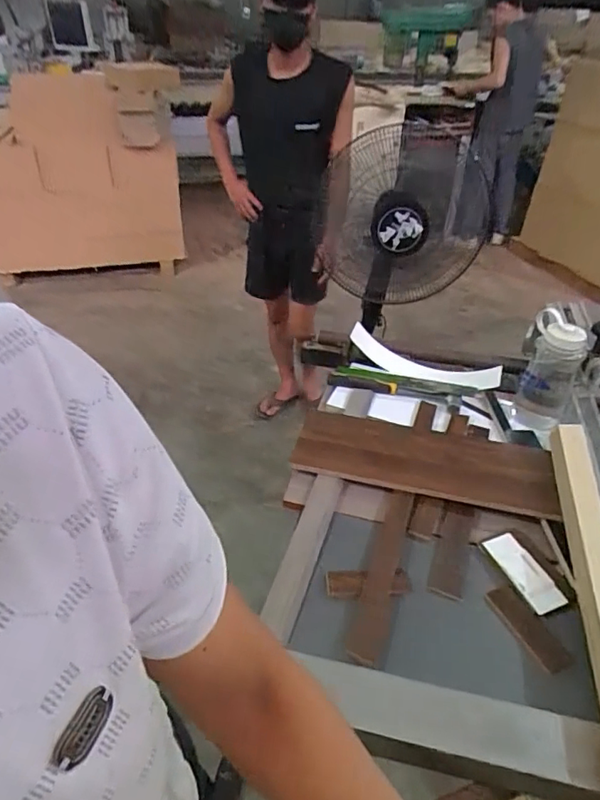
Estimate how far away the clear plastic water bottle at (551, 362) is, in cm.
96.5
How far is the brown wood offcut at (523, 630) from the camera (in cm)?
67.8
